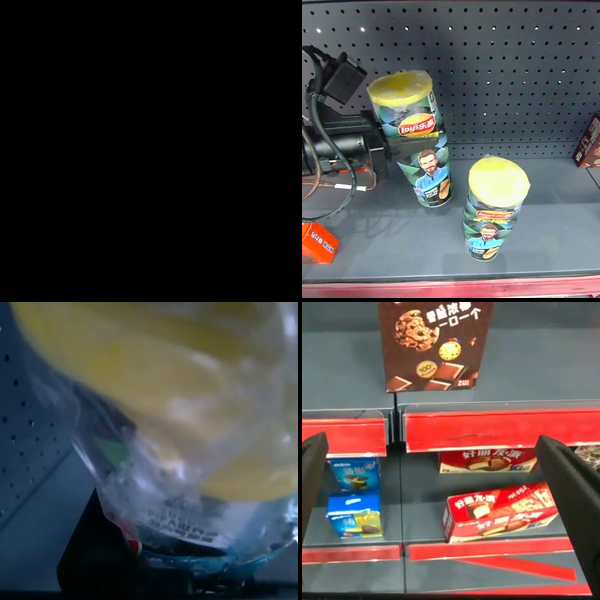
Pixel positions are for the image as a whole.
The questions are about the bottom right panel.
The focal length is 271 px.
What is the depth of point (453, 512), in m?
0.532
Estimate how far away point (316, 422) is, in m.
0.264
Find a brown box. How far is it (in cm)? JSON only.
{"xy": [435, 343], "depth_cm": 24.7}
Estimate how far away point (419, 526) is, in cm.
61.9
